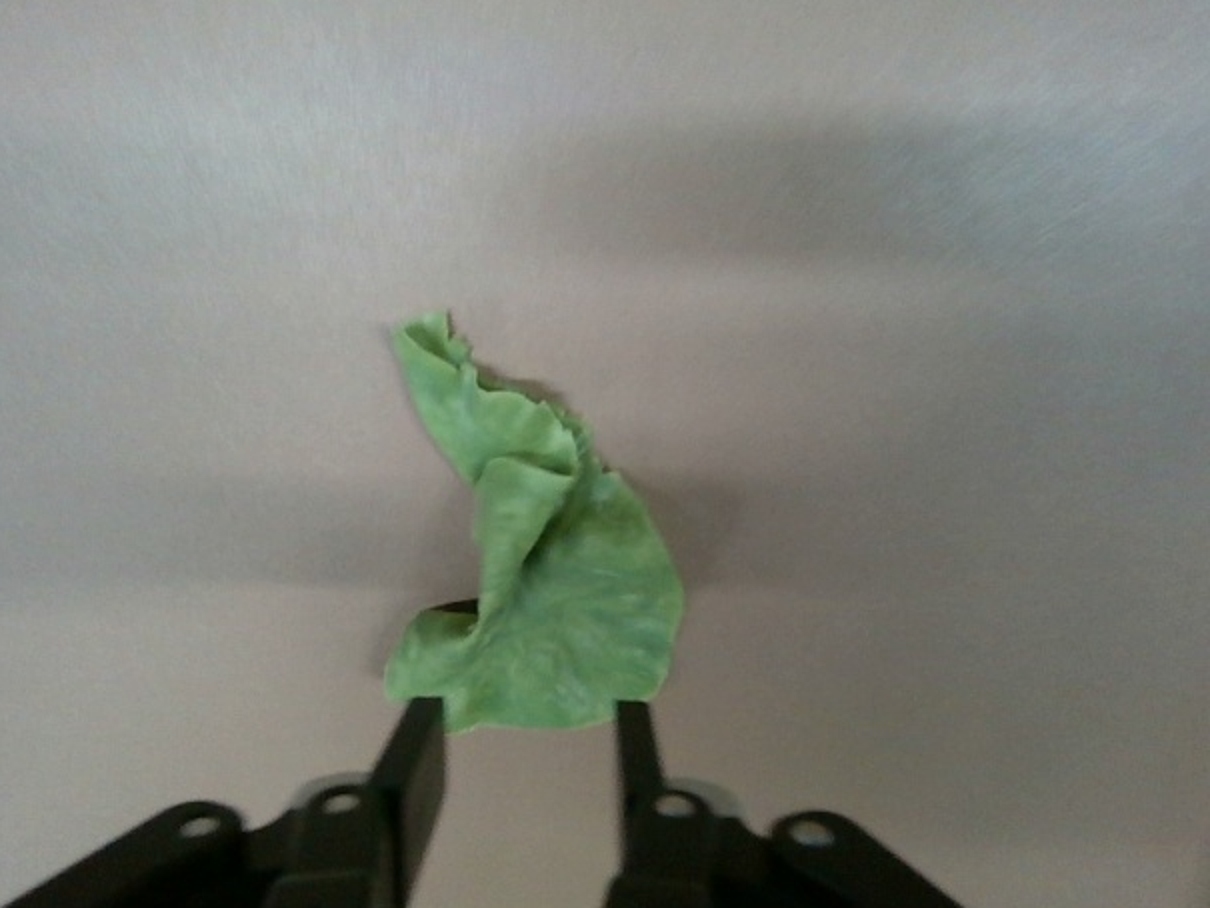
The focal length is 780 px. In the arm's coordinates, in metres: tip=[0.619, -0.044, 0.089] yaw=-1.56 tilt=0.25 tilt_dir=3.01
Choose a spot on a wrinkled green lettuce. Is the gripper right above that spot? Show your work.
Wrinkled green lettuce: pixel (567, 635)
Spot straight below the gripper: (551, 591)
Offset right in the picture: about 0.005 m
Offset up in the picture: about -0.017 m
Picture right, in the arm's axes = (cos(yaw), sin(yaw)) = (cos(-1.56), sin(-1.56)) = (0.011, -1.000)
Picture up, in the arm's axes = (-sin(yaw), cos(yaw)) = (1.000, 0.011)
Move = offset right * picture right + offset up * picture up = 0.005 * (0.011, -1.000) + (-0.017) * (1.000, 0.011) = (-0.017, -0.005) m
Goal = tip + move = (0.619, -0.044) + (-0.017, -0.005) = (0.602, -0.049) m
Length of the move = sqrt((-0.017)^2 + (-0.005)^2) = 0.018 m
Lined up (within 0.02 m)? 0.018 < 0.02, so yes
